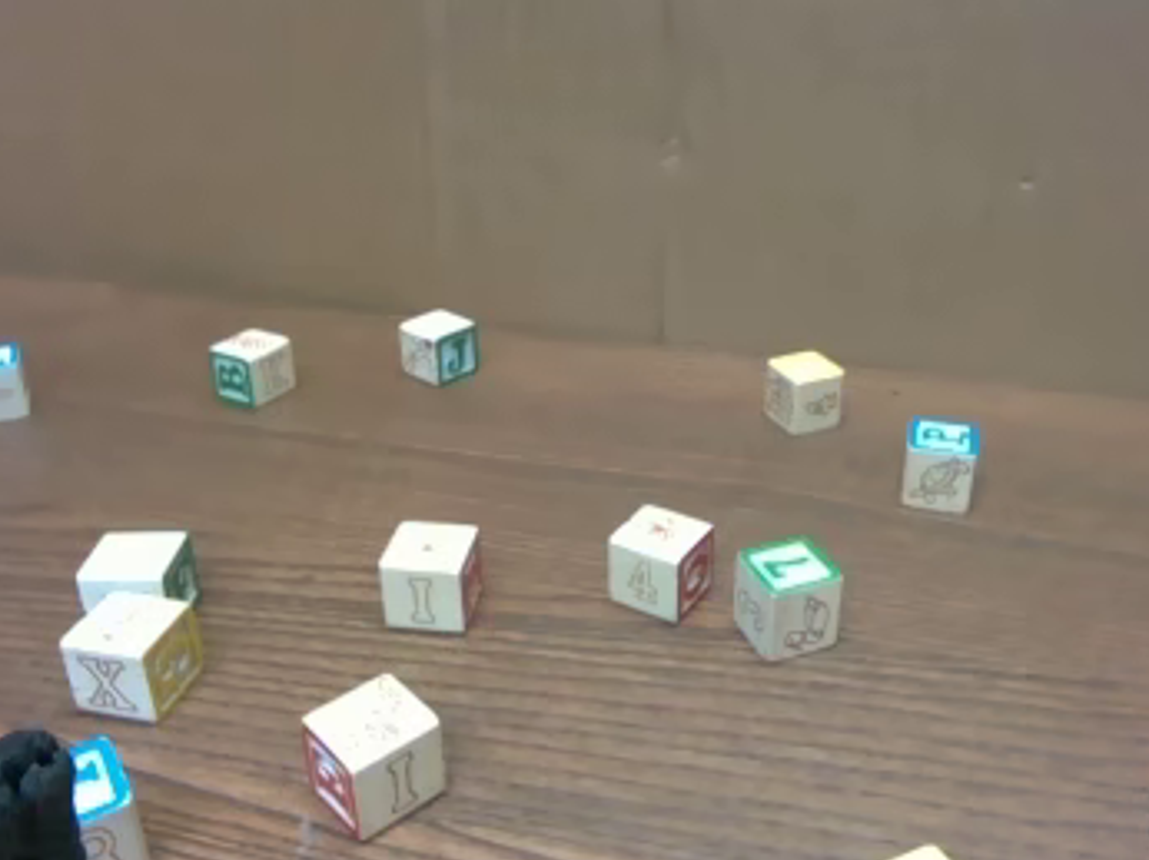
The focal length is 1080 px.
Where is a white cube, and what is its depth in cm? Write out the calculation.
Position in the image: (376, 762)
Endpoints: (317, 790), (432, 717)
Size in the image = √((432 - 317)² + (790 - 717)²) = 136 px
True size ≈ 4.0 cm
Depth = focal length · true size / size in the image = 1080 · 4.0 / 136 = 31.8 cm
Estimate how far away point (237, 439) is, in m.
0.54
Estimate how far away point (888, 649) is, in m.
0.40
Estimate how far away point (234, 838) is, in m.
0.32
